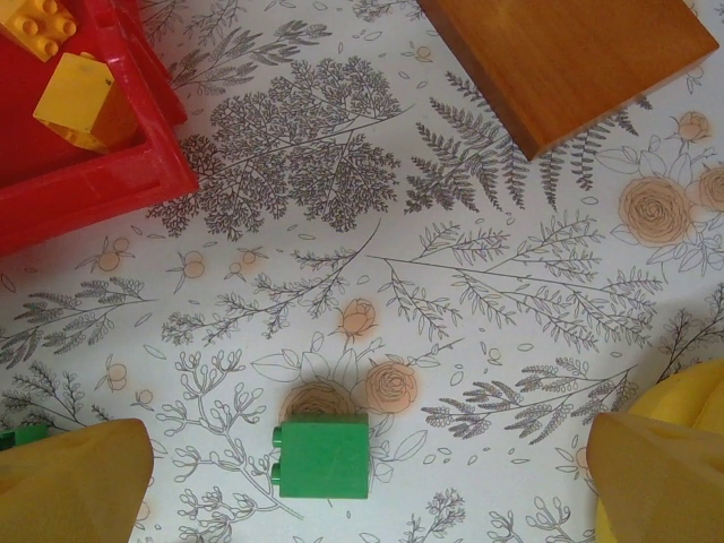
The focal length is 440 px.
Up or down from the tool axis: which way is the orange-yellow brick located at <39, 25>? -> You'd move up.
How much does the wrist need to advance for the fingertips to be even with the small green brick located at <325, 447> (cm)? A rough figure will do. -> 7 cm ahead.
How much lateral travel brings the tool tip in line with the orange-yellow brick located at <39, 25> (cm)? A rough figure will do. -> Maybe 18 cm to the left.
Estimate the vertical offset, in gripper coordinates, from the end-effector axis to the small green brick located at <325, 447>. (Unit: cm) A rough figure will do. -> It's 8 cm down in the gripper's frame.
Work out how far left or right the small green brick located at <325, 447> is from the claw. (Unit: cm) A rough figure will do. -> It's 2 cm to the left.
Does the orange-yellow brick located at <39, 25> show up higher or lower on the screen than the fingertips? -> The orange-yellow brick located at <39, 25> is higher in the picture.
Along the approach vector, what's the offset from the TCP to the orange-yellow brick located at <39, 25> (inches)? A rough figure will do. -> About 8 in along the axis.
